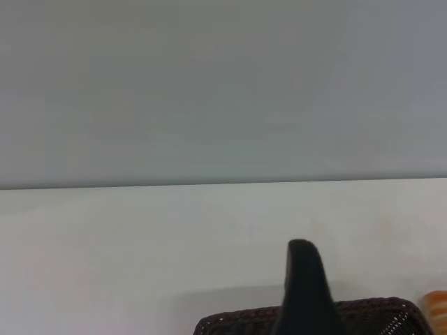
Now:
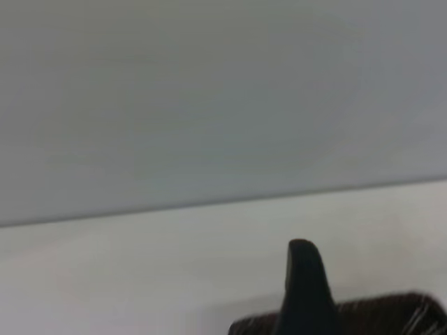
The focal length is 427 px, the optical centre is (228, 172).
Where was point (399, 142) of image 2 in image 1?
[394, 137]
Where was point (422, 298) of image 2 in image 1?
[403, 305]
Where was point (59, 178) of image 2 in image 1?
[26, 144]
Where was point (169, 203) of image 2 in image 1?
[146, 180]
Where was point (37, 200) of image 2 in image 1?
[1, 166]
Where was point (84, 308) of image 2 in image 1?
[44, 287]
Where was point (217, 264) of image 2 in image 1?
[192, 249]
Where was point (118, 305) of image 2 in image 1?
[81, 286]
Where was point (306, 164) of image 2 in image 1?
[295, 152]
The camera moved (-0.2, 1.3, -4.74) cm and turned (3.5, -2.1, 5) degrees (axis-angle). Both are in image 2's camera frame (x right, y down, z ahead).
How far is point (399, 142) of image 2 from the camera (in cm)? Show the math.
Same point in image 1: (394, 137)
Lens distortion: small
With the camera's turn undone = (394, 137) rotated by (-3.5, 2.1, -5) degrees = (409, 148)
Parallax in x = 409 - 399 = 10 px
Pixels from centre = 409 - 228 = 181 px
Depth = (focal length * move right - pixels from centre * move ahead) / parallax = (427 * (-0.2) - 181 * (-4.74)) / 10 = (-85.4 - (-857.94)) / 10 = 772.54 / 10 = 77.3 cm
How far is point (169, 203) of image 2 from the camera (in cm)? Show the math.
Same point in image 1: (146, 180)
Lens distortion: small
With the camera's turn undone = (146, 180) rotated by (-3.5, 2.1, -5) degrees = (164, 212)
Parallax in y = 212 - 203 = 9 px, too small to triangulate
Estimated depth ≈ 78.2 cm
